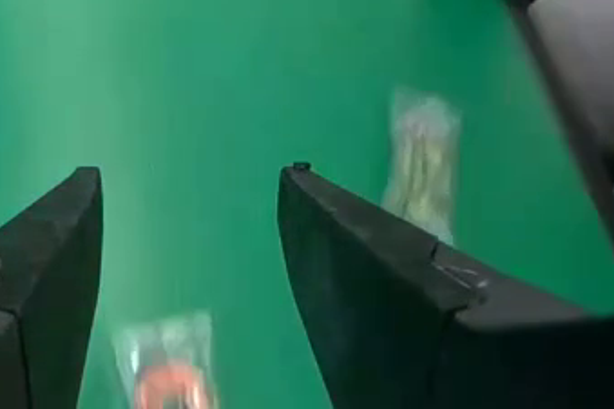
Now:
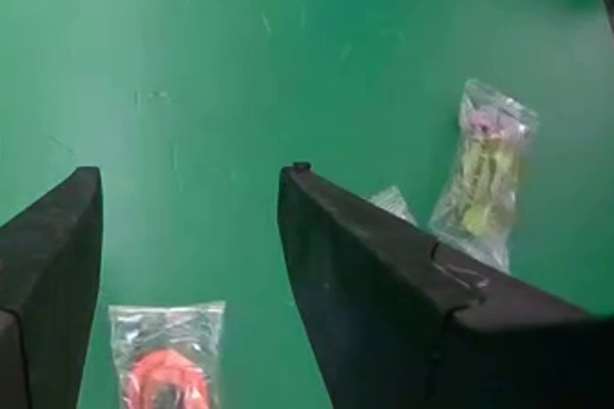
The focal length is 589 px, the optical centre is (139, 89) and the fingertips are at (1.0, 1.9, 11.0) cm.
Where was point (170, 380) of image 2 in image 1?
[172, 392]
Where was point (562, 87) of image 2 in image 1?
[477, 85]
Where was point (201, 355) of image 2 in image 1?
[197, 365]
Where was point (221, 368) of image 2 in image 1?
[215, 375]
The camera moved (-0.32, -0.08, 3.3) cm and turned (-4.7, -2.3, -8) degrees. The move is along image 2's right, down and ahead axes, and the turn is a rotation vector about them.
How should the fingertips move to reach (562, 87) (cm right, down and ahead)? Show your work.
In image 1: (477, 85)
Lens distortion: small
Without the rotation = (477, 85) rotated by (4.7, 2.3, 8) degrees = (510, 86)
Shift in x = 510 - 562 = -52 px
Pixels from centre = 510 - 139 = 371 px
Depth = (focal length * move right - pixels from centre * move ahead) / shift = (589 * (-0.32) - 371 * 3.3) / (-52) = (-188.48 - 1224.3) / (-52) = -1412.78 / (-52) = 27.2 cm
Right of the camera: about 19.8 cm
Down from the camera: about -0.1 cm
Offset = (right, down, depth) - fingertips = (19.8, -0.1, 27.2) - (1.0, 1.9, 11.0) = (18.8, -2.0, 16.2) cm
Is that point where the fingertips would close? no
